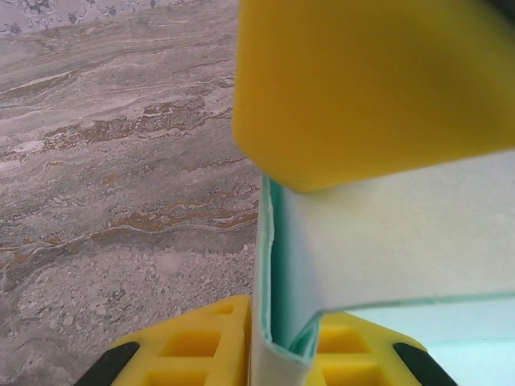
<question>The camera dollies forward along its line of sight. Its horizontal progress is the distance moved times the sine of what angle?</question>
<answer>44 deg</answer>
